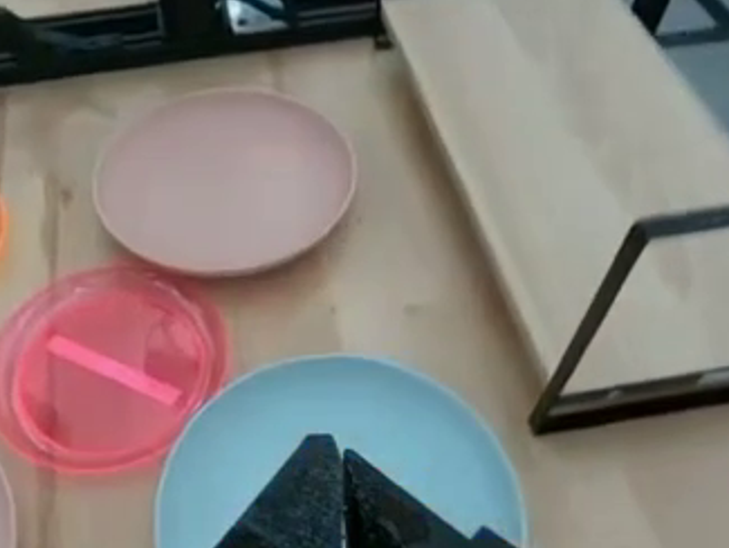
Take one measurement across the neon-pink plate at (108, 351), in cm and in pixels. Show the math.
True size ≈ 14.9 cm
Edge pixels: (25, 456), (173, 282)
Apparent size = √((173 − 25)² + (456 − 282)²) = 228 px
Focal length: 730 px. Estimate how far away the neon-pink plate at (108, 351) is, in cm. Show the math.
Depth = focal length × true size / apparent size = 730 × 14.9 / 228 = 47.7 cm
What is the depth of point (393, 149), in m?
0.574
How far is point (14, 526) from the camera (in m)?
0.386
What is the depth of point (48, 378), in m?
0.465
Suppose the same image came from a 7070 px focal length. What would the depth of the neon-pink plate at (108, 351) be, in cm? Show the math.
Depth = focal length × true size / apparent size = 7070 × 14.9 / 228 = 462.0 cm
